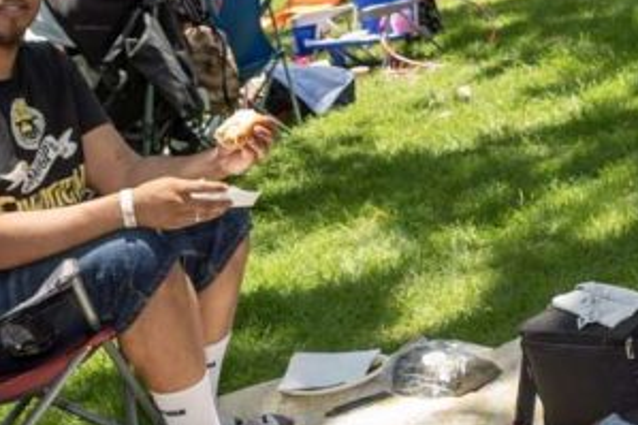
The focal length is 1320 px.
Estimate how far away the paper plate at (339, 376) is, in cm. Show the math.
Edges: (282, 375), (382, 371)
Physical size ≈ 30.3 cm
Apparent size = √((382 − 282)² + (375 − 371)²) = 100 px
Distance from the camera = focal length × physical size / apparent size = 1320 × 30.3 / 100 = 400.0 cm
